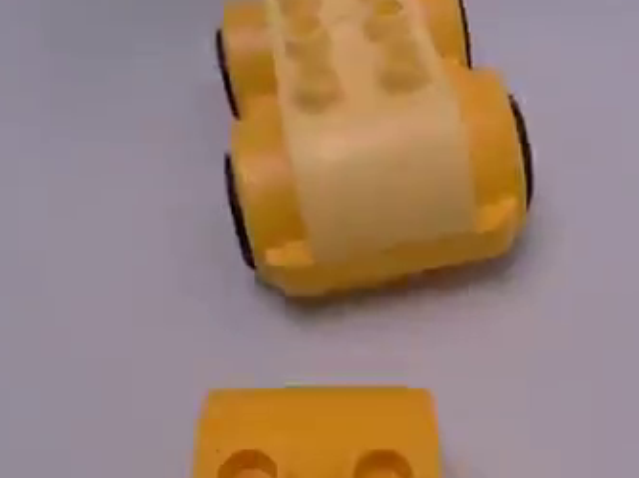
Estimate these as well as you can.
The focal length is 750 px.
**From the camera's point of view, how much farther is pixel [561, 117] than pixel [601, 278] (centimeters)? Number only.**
3.4

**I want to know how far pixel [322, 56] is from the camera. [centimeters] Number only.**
15.6

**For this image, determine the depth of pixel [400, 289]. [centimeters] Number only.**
16.3

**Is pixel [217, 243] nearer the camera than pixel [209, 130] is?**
yes

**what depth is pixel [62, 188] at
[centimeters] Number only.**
20.5

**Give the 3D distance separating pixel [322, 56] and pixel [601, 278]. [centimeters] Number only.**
7.3

